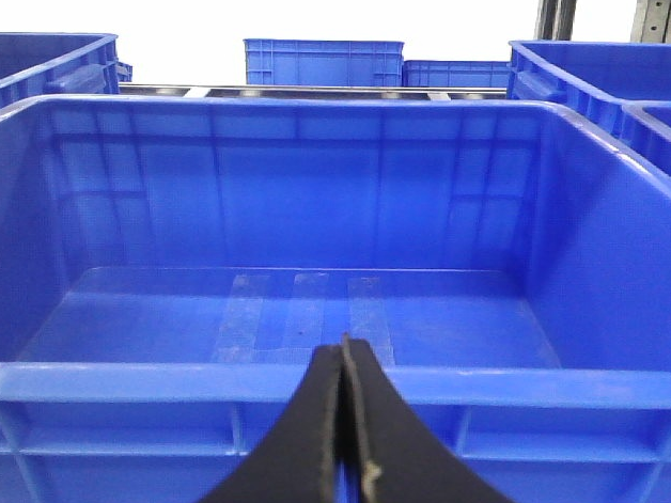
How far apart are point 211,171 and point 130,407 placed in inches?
11.84

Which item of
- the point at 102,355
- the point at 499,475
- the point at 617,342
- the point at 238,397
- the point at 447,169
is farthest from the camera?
the point at 447,169

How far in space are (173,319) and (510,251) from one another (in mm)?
290

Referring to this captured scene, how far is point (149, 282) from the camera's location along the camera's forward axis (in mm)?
468

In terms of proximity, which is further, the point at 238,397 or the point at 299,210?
the point at 299,210

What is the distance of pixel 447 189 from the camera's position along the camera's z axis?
0.44 m

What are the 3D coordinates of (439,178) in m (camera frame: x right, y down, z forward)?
(0.087, -0.061, 0.435)

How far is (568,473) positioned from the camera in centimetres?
18.1

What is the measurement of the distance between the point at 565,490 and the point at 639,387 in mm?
57

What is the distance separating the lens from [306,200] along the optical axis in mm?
448

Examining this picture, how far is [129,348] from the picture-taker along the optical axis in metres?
0.39

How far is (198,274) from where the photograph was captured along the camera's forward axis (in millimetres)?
477

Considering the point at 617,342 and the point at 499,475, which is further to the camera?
the point at 617,342

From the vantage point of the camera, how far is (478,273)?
0.47 metres

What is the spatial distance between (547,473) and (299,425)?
0.446 ft

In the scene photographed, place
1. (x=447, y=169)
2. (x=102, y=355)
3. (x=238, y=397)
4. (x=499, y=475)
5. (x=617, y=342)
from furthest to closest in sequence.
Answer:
1. (x=447, y=169)
2. (x=102, y=355)
3. (x=617, y=342)
4. (x=499, y=475)
5. (x=238, y=397)

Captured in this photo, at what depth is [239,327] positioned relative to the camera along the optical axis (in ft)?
1.33

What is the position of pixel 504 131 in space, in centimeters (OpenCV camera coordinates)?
(13.4, -9.5, 41.4)

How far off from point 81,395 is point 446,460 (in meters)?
0.12

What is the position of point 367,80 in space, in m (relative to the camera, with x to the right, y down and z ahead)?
(0.072, -0.390, 1.187)

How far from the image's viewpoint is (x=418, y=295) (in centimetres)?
44.3

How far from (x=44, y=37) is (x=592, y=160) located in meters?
0.68

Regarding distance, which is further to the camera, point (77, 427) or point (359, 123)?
point (359, 123)
